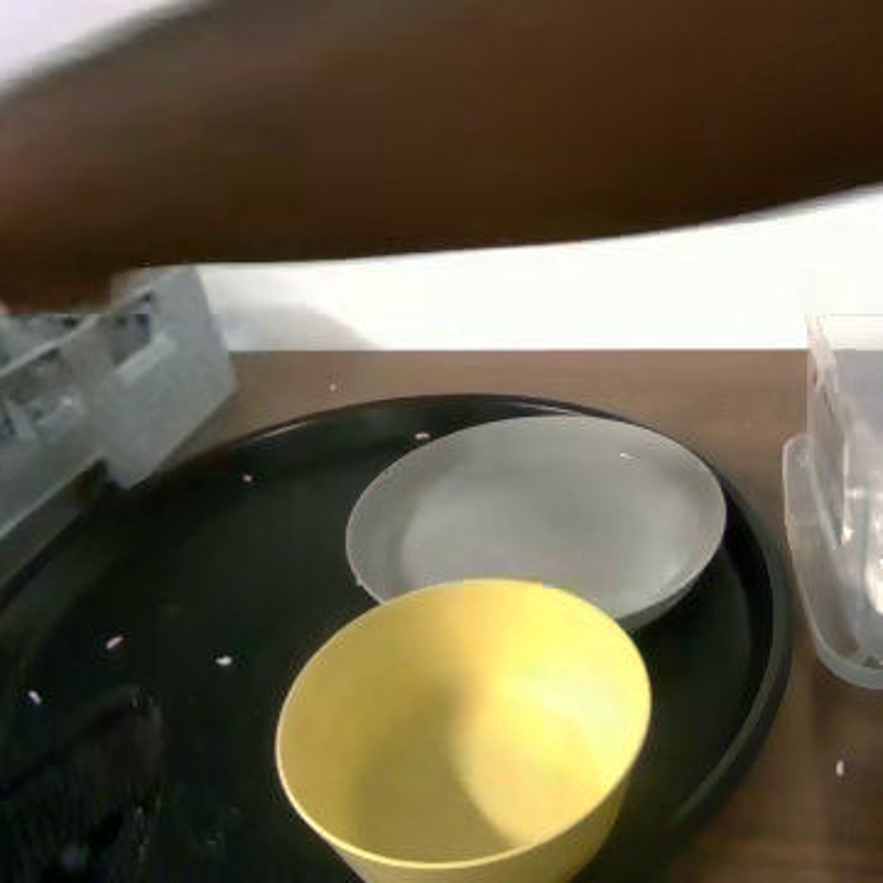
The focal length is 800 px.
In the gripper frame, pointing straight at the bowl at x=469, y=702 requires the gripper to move down.
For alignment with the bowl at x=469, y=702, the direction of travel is left.
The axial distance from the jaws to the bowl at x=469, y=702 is 16.4 centimeters.
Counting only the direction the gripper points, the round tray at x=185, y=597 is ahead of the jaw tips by 25.2 centimeters.
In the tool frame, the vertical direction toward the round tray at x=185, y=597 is down.
